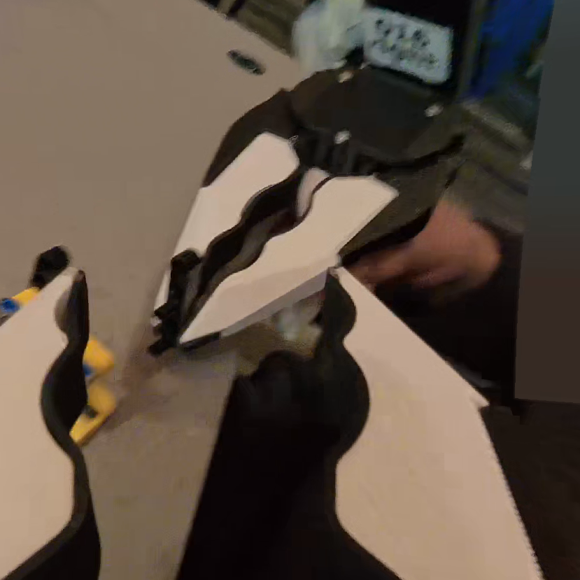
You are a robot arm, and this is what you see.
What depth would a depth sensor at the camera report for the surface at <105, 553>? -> 15.5 centimetres.
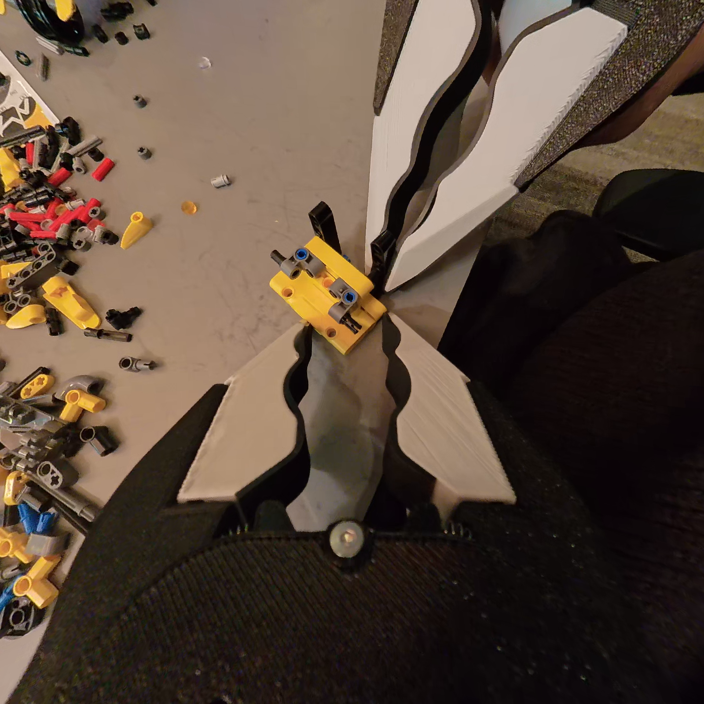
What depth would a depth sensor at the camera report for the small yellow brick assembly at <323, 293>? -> 14.7 centimetres.
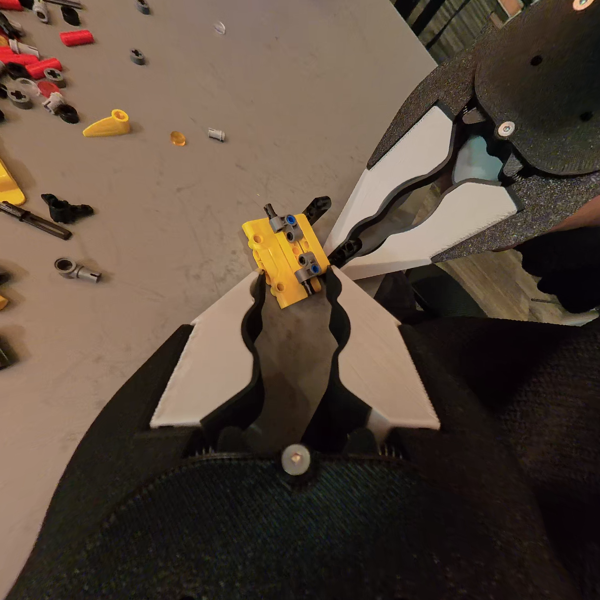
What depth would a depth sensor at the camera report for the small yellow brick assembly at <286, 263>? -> 15.2 centimetres.
